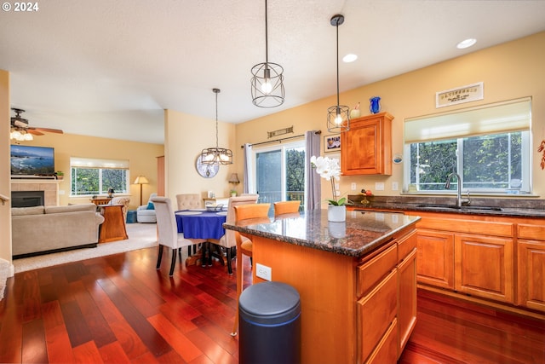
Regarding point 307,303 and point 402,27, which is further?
point 402,27

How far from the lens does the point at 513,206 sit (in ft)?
8.16

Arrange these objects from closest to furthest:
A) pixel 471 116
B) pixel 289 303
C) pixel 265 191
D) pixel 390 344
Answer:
pixel 289 303 → pixel 390 344 → pixel 471 116 → pixel 265 191

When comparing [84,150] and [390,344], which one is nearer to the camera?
[390,344]

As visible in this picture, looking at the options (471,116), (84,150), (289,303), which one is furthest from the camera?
(84,150)

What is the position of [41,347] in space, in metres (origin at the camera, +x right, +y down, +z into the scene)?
(-1.72, 1.23, 1.69)

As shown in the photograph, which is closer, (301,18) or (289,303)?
(289,303)

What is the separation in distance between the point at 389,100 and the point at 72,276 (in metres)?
5.06

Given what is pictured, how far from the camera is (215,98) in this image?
14.0 ft

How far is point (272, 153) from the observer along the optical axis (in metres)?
5.38

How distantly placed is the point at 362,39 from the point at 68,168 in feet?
28.3

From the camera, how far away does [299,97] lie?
13.9 feet

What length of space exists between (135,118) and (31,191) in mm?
3668

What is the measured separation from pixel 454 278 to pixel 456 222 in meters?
0.59

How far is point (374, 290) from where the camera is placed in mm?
1136

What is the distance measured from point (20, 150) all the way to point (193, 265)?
21.8ft

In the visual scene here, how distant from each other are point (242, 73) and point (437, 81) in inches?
105

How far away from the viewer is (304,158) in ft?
15.4

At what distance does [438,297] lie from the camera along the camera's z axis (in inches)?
96.4

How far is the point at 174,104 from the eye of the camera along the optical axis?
455 centimetres

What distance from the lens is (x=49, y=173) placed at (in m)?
6.45

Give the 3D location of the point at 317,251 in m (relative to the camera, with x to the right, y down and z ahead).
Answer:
(0.23, 0.35, 1.16)

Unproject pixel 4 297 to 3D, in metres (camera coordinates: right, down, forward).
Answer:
(-2.88, 1.24, 2.44)
